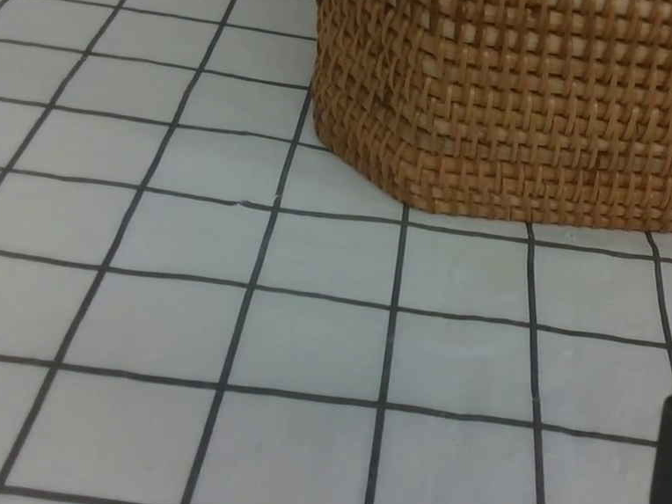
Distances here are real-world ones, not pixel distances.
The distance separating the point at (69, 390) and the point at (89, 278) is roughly 4 cm.
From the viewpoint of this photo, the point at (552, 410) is 24 cm away.
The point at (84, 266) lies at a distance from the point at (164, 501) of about 9 cm.
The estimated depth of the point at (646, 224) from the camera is 30 cm.
